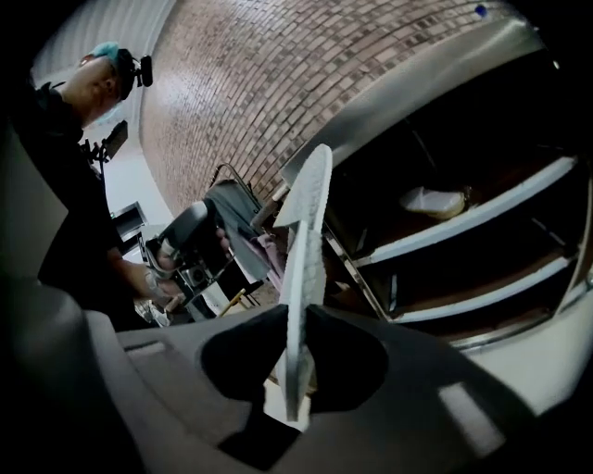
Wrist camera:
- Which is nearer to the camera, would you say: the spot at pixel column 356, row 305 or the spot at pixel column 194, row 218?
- The nearer one is the spot at pixel column 194, row 218.
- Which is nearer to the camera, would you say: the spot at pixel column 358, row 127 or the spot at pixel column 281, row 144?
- The nearer one is the spot at pixel column 358, row 127.
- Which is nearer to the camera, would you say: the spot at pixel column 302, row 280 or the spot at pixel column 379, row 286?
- The nearer one is the spot at pixel column 302, row 280.
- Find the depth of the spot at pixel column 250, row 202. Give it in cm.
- I'd estimate 84.7 centimetres.
